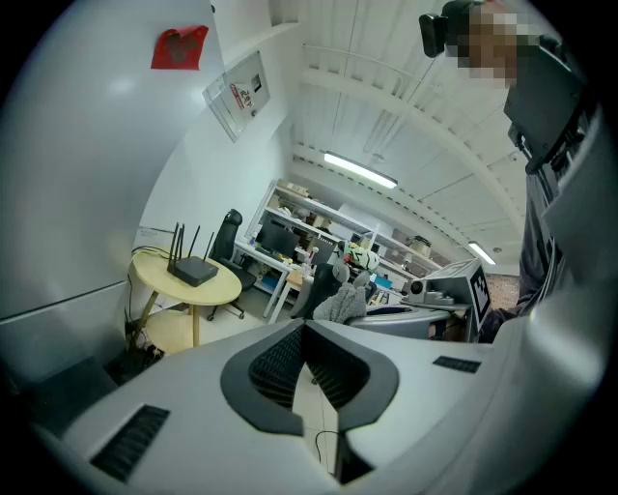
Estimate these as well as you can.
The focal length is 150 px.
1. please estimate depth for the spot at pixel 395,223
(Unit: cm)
328.6cm
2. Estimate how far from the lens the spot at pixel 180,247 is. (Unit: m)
0.603m
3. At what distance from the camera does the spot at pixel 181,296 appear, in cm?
43.1cm
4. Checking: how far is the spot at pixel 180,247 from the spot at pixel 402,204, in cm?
398.7cm
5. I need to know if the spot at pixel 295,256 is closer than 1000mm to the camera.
nope
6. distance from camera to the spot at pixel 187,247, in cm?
98.6cm
